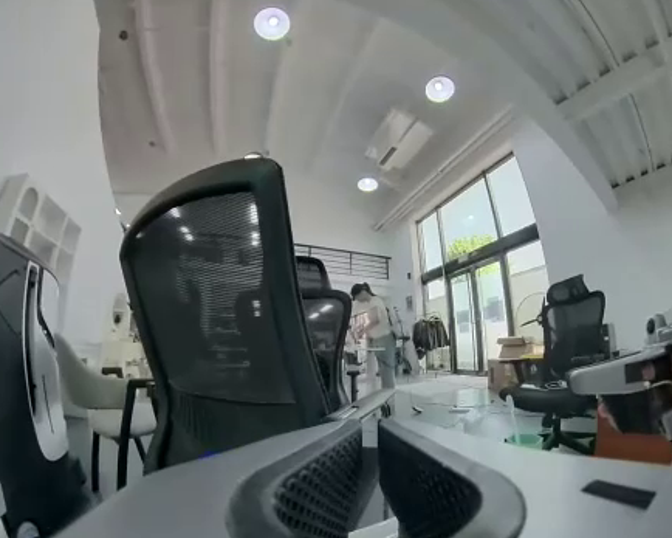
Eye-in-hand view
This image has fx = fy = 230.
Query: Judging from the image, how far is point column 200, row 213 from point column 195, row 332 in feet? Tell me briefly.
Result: roughly 0.6 ft
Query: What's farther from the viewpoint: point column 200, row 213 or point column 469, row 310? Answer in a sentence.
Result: Point column 469, row 310 is the more distant one.
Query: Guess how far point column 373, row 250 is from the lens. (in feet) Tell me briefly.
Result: Depth: 21.2 ft.
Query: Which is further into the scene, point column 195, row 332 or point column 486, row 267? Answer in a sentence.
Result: The more distant is point column 486, row 267.
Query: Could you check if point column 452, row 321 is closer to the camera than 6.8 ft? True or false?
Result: false
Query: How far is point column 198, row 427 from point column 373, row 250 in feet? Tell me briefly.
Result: approx 20.7 ft
